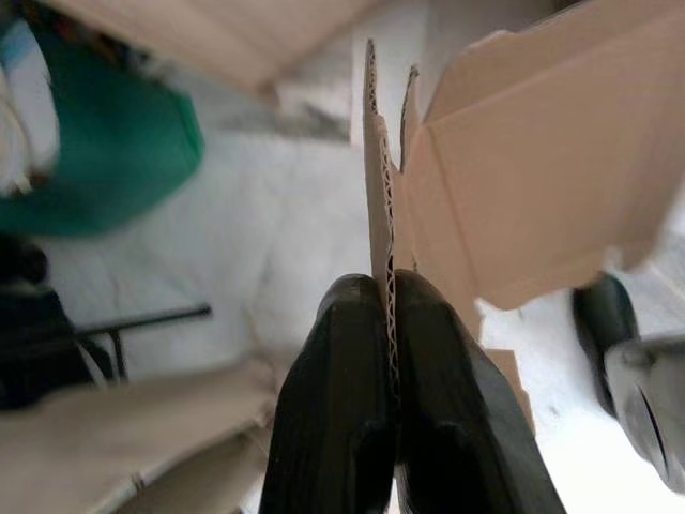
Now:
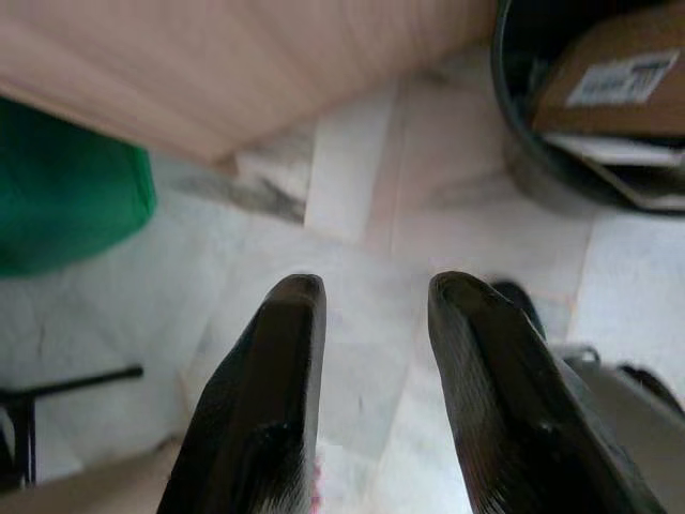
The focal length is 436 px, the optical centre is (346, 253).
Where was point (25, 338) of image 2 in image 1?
[101, 295]
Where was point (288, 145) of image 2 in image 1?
[326, 65]
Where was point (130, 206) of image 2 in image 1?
[181, 153]
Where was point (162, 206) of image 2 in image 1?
[211, 149]
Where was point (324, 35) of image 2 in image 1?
out of view
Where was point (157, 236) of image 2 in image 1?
[210, 179]
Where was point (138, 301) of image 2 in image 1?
[199, 245]
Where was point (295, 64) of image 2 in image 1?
out of view
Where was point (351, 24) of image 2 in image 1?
out of view
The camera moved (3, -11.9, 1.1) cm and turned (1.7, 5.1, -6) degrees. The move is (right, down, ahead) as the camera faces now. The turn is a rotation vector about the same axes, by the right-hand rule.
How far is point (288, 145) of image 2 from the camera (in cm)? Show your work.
Match in image 1: (326, 65)
Lens distortion: small
Without the rotation = (326, 65) rotated by (-1.7, -5.1, 6) degrees = (306, 76)
Shift in y = 76 - 145 = -69 px
Pixels from centre = 76 - 253 = -177 px
Depth = (focal length · move down - pixels from centre · move ahead) / shift = (436 · (-11.9) - (-177) · 1.1) / (-69) = (-5188.4 - (-194.7)) / (-69) = -4993.7 / (-69) = 72.4 cm
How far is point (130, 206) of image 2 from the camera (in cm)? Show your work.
Match in image 1: (181, 153)
Lens distortion: small
Without the rotation = (181, 153) rotated by (-1.7, -5.1, 6) degrees = (148, 144)
Shift in y = 144 - 206 = -62 px
Pixels from centre = 144 - 253 = -109 px
Depth = (focal length · move down - pixels from centre · move ahead) / shift = (436 · (-11.9) - (-109) · 1.1) / (-62) = (-5188.4 - (-119.9)) / (-62) = -5068.5 / (-62) = 81.8 cm
